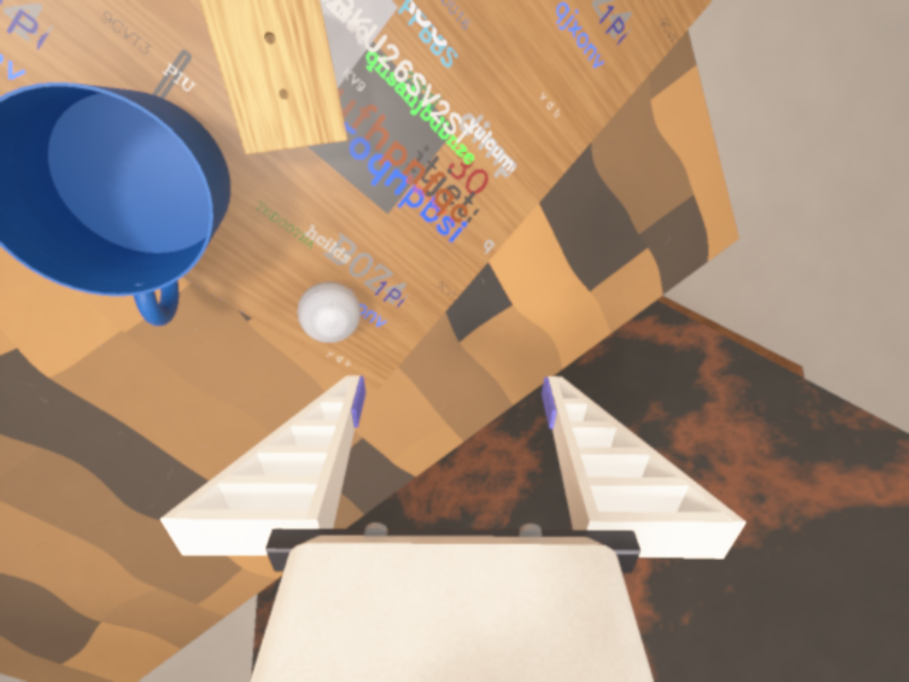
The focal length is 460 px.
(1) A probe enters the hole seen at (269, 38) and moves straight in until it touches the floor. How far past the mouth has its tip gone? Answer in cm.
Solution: 0.9 centimeters
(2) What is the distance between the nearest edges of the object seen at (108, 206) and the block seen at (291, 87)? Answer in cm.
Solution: 1.8 centimeters
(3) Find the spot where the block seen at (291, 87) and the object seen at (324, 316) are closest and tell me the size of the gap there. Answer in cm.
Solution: 8.8 centimeters
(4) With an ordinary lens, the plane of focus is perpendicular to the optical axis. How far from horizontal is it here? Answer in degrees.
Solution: 32°
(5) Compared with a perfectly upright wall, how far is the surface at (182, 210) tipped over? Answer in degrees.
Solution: 90°
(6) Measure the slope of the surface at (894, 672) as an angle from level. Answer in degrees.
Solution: 90°
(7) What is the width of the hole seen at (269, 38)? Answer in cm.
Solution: 0.5 centimeters
